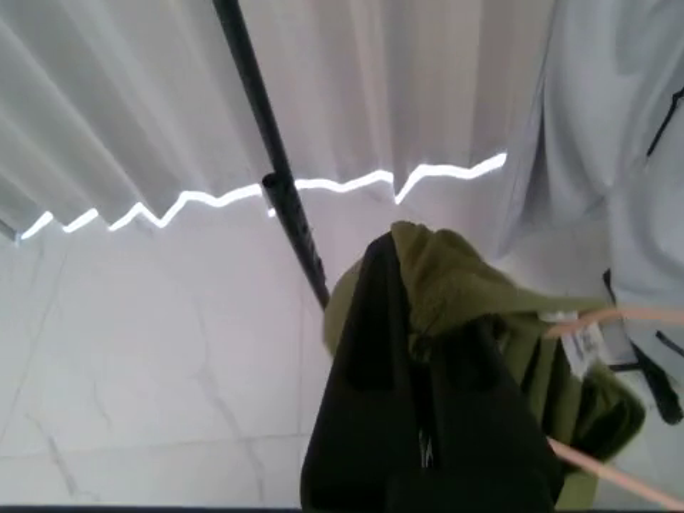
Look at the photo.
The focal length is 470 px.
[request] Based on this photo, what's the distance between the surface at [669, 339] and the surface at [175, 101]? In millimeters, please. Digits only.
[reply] 1250
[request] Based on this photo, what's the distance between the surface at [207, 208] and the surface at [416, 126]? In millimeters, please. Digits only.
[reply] 720
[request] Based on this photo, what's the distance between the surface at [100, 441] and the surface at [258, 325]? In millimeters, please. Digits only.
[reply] 482
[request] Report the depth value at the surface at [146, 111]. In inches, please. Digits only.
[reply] 48.9
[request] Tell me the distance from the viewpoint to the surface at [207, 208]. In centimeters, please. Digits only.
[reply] 152.3
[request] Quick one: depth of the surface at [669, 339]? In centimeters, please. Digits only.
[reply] 82.7
